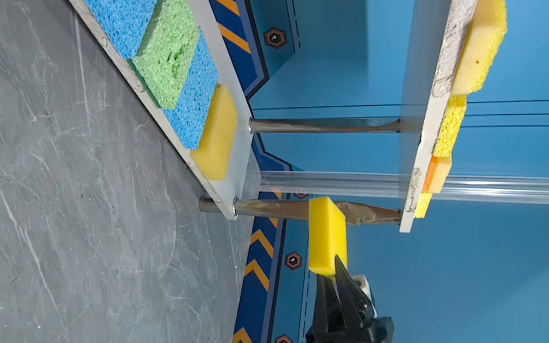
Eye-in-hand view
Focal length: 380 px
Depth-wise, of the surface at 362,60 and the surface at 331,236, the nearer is the surface at 331,236.
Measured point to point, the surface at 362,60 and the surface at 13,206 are 624 mm apart.
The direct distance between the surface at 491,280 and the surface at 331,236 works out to 610 mm.
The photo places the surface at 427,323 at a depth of 857 mm.
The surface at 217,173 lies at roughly 511 mm from the camera.
